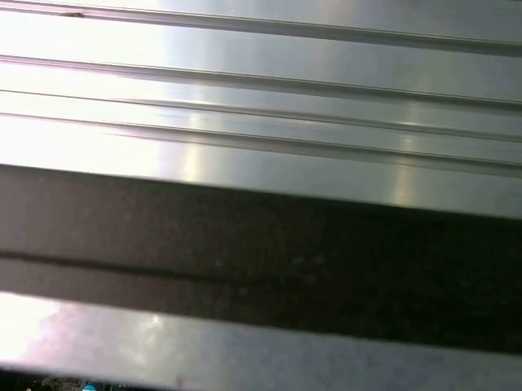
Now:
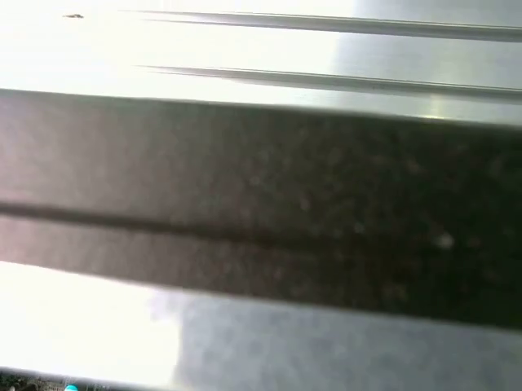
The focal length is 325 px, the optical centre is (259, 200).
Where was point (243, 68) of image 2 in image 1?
[248, 74]
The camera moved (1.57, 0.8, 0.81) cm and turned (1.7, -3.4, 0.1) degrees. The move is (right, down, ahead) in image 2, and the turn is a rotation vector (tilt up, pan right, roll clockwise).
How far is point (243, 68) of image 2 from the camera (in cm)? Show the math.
Same point in image 1: (248, 74)
Lens distortion: small
With the camera's turn undone = (248, 74) rotated by (-1.7, 3.4, -0.1) degrees = (267, 85)
Parallax in x = 267 - 243 = 24 px
Pixels from centre = 267 - 259 = 8 px
Depth = (focal length * move right - pixels from centre * move ahead) / parallax = (325 * 1.57 - 8 * 0.81) / 24 = (510.25 - 6.48) / 24 = 503.77 / 24 = 21.0 cm
